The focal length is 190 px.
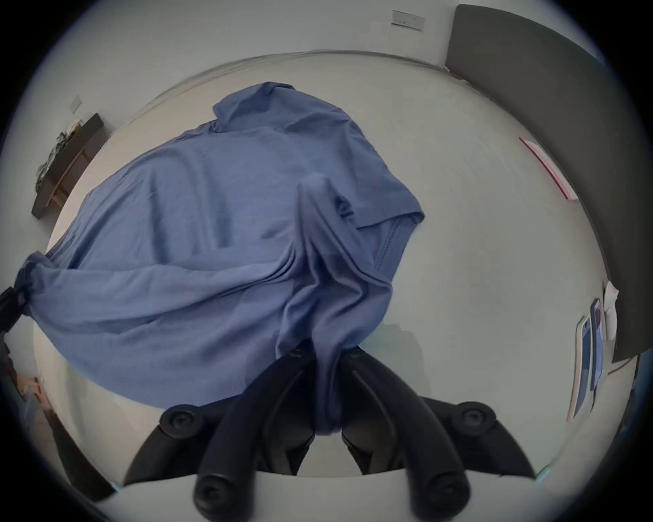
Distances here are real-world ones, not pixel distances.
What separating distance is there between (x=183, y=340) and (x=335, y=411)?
11.7 centimetres

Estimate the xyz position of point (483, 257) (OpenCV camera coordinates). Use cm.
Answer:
(13.3, -0.3, 12.8)

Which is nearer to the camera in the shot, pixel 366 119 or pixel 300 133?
pixel 300 133

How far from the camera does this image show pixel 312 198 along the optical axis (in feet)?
0.31

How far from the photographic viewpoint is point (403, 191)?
14.2cm

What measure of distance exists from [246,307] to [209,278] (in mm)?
34

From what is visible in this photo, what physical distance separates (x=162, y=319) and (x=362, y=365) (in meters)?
0.15

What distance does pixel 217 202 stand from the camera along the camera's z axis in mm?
152

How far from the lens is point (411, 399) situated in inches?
2.12

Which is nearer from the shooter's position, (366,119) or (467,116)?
(366,119)

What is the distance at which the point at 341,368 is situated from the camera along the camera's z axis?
0.08 metres

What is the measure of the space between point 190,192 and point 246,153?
7.3 cm

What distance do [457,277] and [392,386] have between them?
0.10m

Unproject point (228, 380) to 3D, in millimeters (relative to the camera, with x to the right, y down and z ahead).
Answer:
(-65, 80, 104)

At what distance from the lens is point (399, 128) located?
7.84 inches

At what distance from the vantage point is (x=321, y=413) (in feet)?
0.27

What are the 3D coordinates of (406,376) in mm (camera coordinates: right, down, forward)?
(49, 70, 98)

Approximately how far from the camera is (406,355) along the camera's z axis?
0.10 m

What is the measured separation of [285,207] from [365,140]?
0.11 meters

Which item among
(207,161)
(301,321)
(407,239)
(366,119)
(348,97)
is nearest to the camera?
(301,321)

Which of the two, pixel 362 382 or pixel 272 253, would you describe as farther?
pixel 272 253

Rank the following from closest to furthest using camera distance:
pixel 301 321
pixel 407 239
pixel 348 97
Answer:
pixel 301 321 < pixel 407 239 < pixel 348 97

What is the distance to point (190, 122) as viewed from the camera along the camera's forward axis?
248 millimetres
